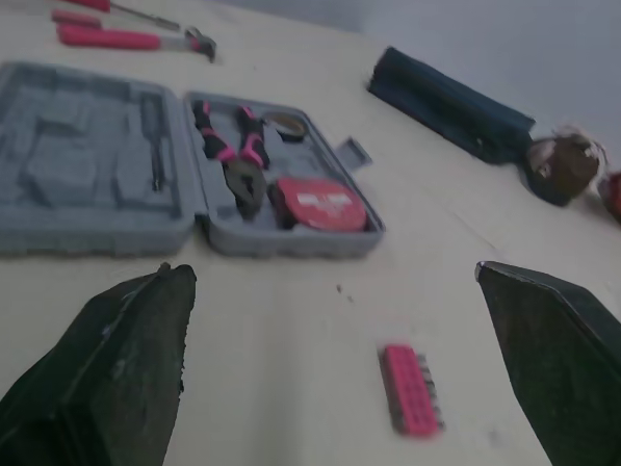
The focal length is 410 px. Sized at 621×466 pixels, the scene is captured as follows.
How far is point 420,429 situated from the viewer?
0.18 metres

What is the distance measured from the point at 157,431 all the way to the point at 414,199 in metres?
0.33

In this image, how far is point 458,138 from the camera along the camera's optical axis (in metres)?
0.55

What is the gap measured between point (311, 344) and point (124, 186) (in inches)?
5.49

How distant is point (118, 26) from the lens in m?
0.50

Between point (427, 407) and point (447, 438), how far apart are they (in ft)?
0.06

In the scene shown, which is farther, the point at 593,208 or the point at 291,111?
the point at 593,208

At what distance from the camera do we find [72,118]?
26.7 cm

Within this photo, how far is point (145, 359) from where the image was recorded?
68 mm

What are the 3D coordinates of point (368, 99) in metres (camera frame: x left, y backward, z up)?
(-0.083, -0.586, 0.192)

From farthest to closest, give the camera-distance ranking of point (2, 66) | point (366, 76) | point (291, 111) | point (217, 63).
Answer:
point (366, 76), point (217, 63), point (291, 111), point (2, 66)

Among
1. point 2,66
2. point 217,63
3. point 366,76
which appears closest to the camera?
point 2,66

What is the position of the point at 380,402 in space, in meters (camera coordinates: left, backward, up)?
(-0.033, -0.194, -0.080)

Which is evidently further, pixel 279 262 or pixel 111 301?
pixel 279 262

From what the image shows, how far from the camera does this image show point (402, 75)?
23.01 inches

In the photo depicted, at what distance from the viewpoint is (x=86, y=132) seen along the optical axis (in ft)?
0.89

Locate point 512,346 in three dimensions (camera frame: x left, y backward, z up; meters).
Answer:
(-0.043, -0.086, -0.024)

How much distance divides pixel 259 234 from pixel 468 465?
15.3cm

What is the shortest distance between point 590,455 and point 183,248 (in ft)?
0.67

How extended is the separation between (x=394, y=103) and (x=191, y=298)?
0.55 m

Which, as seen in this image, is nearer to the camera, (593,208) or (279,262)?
(279,262)

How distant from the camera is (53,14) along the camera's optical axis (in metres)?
0.45

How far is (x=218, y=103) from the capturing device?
0.36 metres
